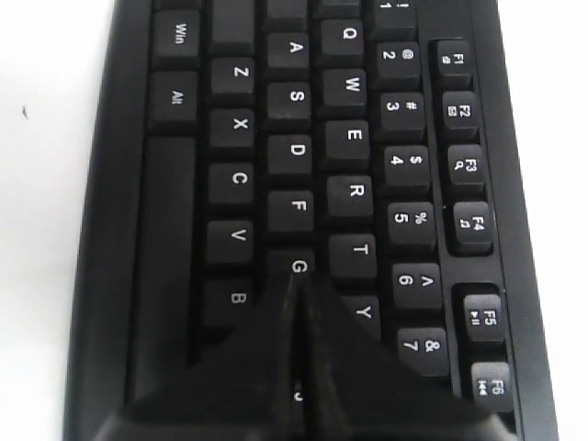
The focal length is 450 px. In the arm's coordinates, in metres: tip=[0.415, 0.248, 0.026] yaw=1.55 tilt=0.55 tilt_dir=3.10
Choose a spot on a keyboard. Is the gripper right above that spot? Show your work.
Keyboard: at (278, 137)
Spot straight below the gripper: (296, 324)
Gap right in the picture ≈ -0.007 m
Gap up in the picture ≈ 0.060 m
Picture right, in the arm's axes = (cos(yaw), sin(yaw)) = (cos(1.55), sin(1.55)) = (0.021, 1.000)
Picture up, in the arm's axes = (-sin(yaw), cos(yaw)) = (-1.000, 0.021)
Move = gap right × picture right + gap up × picture up = -0.007 × (0.021, 1.000) + 0.060 × (-1.000, 0.021) = (-0.060, -0.006) m
Target = tip + move = (0.415, 0.248) + (-0.060, -0.006) = (0.355, 0.242) m
Length of the move = √((-0.060)² + (-0.006)²) = 0.060 m
Lined up (within 0.02 m)? 0.060 ≥ 0.02, so no
